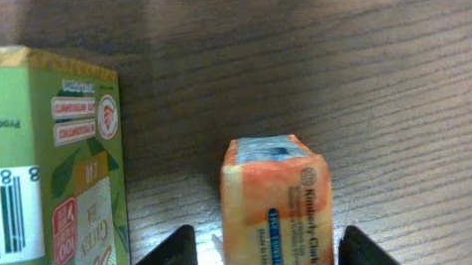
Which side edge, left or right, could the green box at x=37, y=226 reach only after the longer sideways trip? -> Right
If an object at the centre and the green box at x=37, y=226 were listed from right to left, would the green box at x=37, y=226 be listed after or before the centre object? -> After
